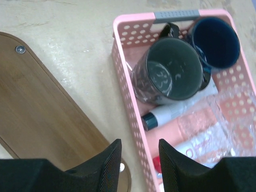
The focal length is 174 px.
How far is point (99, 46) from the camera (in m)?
0.300
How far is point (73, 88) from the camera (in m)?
0.276
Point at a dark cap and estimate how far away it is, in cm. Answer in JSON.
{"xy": [150, 121], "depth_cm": 27.6}
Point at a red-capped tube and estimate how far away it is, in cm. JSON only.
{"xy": [194, 149], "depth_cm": 29.4}
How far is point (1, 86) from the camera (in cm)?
22.5
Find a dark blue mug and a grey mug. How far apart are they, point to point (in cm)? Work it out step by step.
Dark blue mug: at (214, 42), depth: about 31.1 cm
Grey mug: at (170, 76), depth: about 30.0 cm
Difference in the image plane: about 10.3 cm
Depth difference = 31.1 - 30.0 = 1.1 cm
Straight-line distance = sqrt(difference in the image plane^2 + depth difference^2) = sqrt(10.3^2 + 1.1^2) = 10.4 cm
